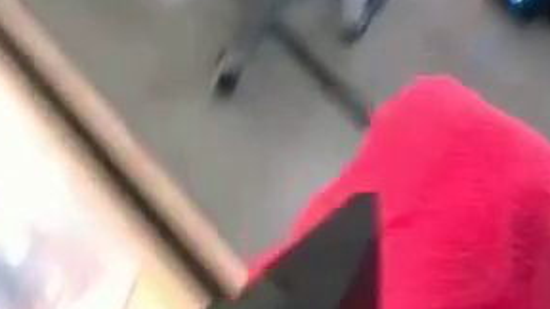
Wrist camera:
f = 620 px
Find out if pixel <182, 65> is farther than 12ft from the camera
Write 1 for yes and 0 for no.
0

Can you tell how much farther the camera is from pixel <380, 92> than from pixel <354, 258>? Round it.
6ft

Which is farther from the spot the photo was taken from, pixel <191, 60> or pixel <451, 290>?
pixel <191, 60>

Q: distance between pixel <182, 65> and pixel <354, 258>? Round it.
6ft

